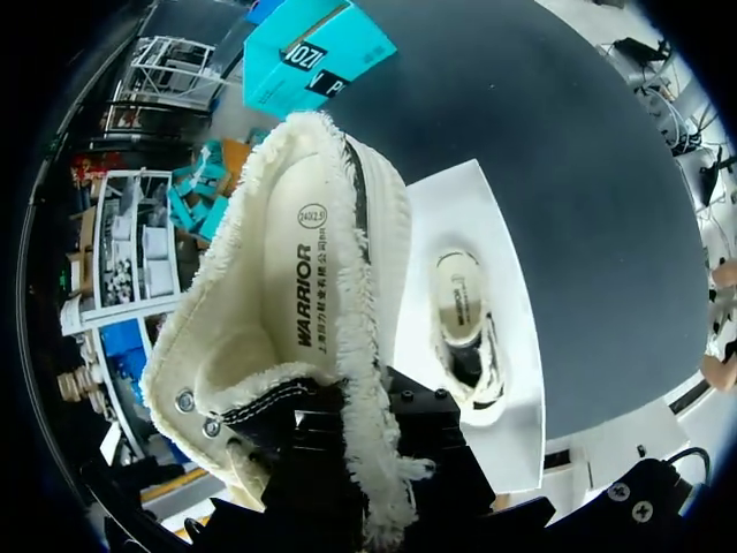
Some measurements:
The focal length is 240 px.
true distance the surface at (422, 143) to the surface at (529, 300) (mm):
285
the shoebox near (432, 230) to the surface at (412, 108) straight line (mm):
219
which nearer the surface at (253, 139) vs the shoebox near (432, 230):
shoebox near (432, 230)
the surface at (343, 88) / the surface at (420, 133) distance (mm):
231
